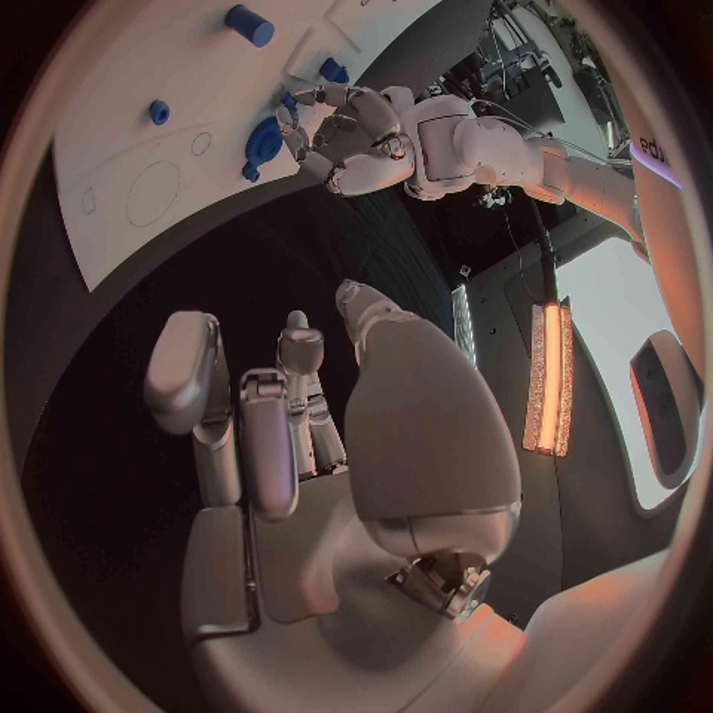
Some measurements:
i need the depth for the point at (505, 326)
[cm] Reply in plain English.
The depth of the point at (505, 326) is 175.5cm.
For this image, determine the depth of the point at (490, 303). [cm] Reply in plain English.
The distance between the lens and the point at (490, 303) is 208.6cm.
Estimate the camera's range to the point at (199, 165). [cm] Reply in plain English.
The camera sees the point at (199, 165) at a depth of 13.8cm.
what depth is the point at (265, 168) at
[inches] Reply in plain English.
The point at (265, 168) is at a depth of 9.7in.
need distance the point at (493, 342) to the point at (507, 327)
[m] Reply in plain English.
The point at (493, 342) and the point at (507, 327) are 0.211m apart.
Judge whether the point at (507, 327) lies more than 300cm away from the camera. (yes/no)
No
